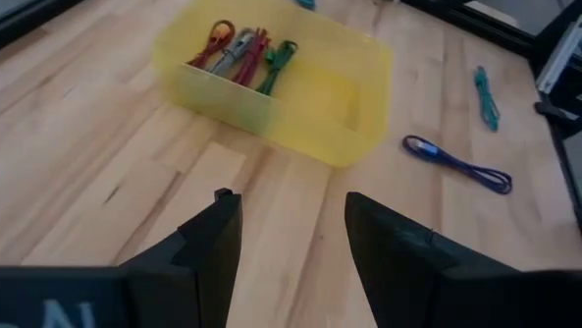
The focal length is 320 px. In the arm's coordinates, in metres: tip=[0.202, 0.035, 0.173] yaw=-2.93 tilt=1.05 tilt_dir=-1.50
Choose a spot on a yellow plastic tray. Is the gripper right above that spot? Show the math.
Yellow plastic tray: at (325, 82)
Where the gripper would land: (226, 324)
Offset right in the image ~ 0.110 m
Offset up in the image ~ 0.314 m
Image right, in the arm's axes = (cos(yaw), sin(yaw)) = (cos(-2.93), sin(-2.93)) = (-0.978, -0.210)
Image up, in the arm's axes = (-sin(yaw), cos(yaw)) = (0.210, -0.978)
Move = offset right * image right + offset up * image up = 0.110 * (-0.978, -0.210) + 0.314 * (0.210, -0.978) = (-0.042, -0.330) m
New position = tip + move = (0.202, 0.035) + (-0.042, -0.330) = (0.160, -0.295) m
Distance to move = sqrt((-0.042)**2 + (-0.330)**2) = 0.333 m
Lined up (within 0.02 m)? 0.333 >= 0.02, so no
